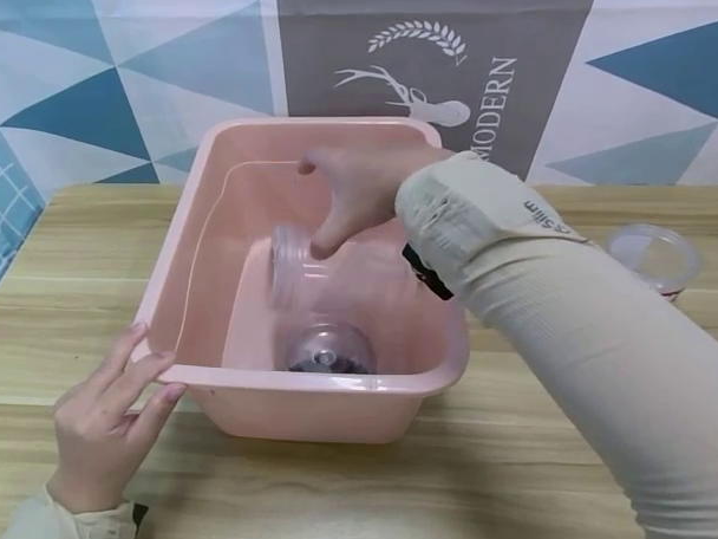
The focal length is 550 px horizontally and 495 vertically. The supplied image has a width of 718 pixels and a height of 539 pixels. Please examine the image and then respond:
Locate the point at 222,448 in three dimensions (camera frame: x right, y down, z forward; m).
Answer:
(-0.122, 0.178, 0.486)

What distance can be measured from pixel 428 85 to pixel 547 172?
0.216 metres

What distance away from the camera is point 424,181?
10.79 inches

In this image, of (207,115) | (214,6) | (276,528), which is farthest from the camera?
(207,115)

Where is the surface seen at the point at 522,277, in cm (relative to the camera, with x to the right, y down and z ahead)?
(7.3, 0.4, 25.6)

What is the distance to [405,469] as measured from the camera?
48.3cm

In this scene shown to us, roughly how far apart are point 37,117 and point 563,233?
0.649m

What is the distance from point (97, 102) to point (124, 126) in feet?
0.146

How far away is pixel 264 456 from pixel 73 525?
181 mm

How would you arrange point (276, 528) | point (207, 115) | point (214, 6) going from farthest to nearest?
point (207, 115) > point (214, 6) > point (276, 528)

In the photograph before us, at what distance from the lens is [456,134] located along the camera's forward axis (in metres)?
0.659

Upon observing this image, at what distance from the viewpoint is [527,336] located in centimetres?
25.2

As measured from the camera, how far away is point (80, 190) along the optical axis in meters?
0.728

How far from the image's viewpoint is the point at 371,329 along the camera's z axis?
57.4 centimetres

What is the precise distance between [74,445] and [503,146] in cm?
57.0

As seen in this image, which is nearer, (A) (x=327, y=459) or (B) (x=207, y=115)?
(A) (x=327, y=459)

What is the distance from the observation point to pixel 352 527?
447 millimetres

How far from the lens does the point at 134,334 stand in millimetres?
354

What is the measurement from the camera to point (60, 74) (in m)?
0.586

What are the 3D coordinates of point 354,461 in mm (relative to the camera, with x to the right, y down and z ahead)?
(-5, 184, 484)

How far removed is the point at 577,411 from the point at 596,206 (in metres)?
0.532

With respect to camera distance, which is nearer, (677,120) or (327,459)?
(327,459)

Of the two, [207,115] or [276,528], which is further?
[207,115]
